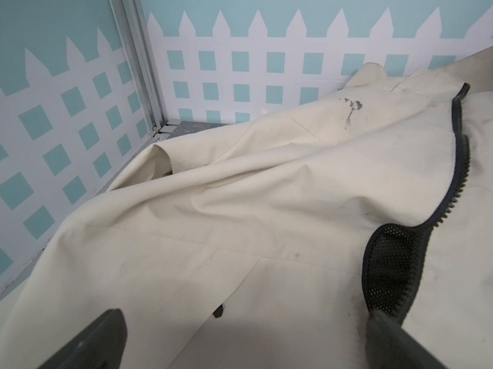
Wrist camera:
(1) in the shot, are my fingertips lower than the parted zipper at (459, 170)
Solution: Yes.
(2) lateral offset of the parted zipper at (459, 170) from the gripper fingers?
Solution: Right: 13.7 cm.
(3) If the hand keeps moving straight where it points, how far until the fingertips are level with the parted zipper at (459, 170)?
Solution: 8.1 cm.
